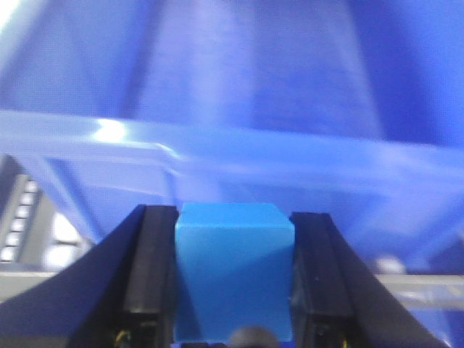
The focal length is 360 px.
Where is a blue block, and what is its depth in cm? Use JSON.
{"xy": [233, 272], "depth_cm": 10.1}
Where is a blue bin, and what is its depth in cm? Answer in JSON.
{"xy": [232, 156], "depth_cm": 17.8}
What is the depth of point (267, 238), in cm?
10.0
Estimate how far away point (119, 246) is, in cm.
9.0
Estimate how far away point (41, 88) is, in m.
0.246
